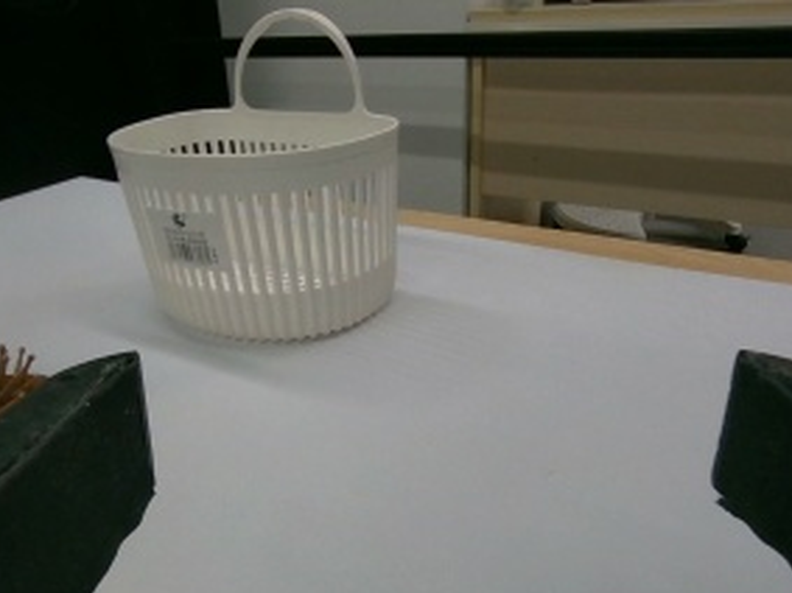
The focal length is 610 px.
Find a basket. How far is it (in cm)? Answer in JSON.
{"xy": [258, 188], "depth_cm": 27.6}
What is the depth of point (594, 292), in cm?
36.0
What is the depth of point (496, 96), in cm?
139.4
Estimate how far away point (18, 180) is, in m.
1.42
